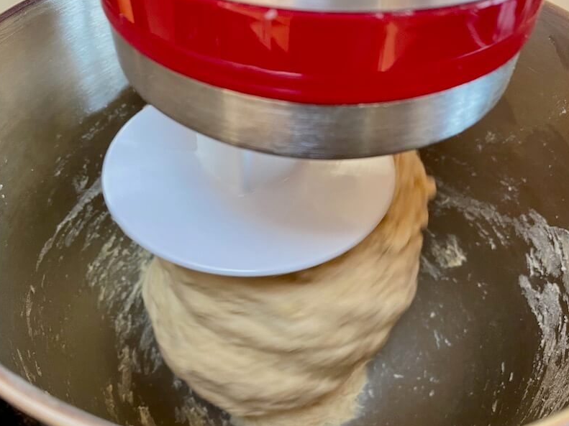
**Estimate how far from the lens the raw bread dough at (293, 320) is. Use centimeters. Roughly is fine. Use a full sentence.**
The camera depth at the raw bread dough at (293, 320) is 37 centimeters.

